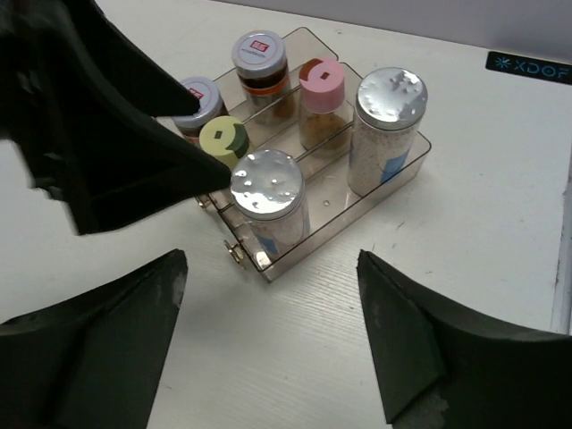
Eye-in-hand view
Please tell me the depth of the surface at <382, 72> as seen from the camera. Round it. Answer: 29 cm.
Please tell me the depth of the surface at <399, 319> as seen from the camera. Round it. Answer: 10 cm.
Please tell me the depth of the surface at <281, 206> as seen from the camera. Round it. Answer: 26 cm.
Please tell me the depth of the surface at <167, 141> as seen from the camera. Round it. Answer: 17 cm.
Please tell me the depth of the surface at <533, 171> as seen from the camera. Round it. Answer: 41 cm.
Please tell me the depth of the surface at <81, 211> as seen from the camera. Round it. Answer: 16 cm.
